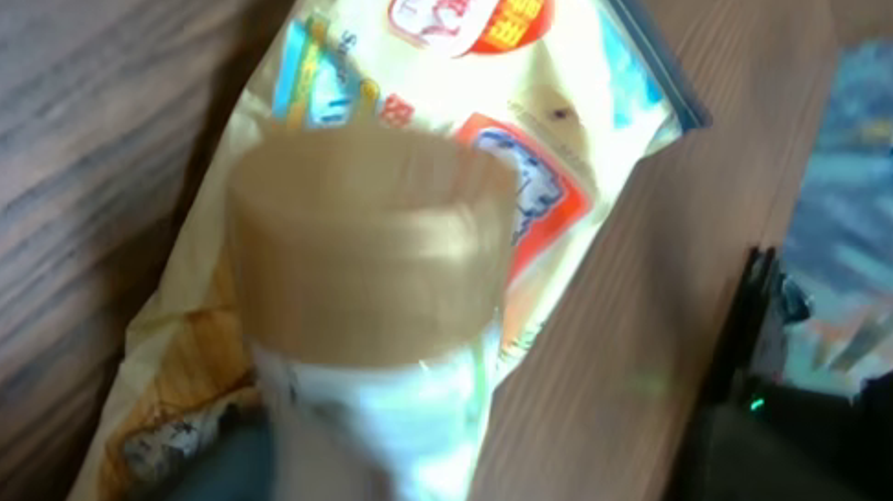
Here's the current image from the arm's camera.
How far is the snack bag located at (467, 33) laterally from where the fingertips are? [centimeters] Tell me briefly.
0.3 cm to the left.

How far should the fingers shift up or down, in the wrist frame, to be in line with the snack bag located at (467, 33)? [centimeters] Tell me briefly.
Looks like 4.7 cm up.

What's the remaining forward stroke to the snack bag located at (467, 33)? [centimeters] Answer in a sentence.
That'd be 10.0 cm.

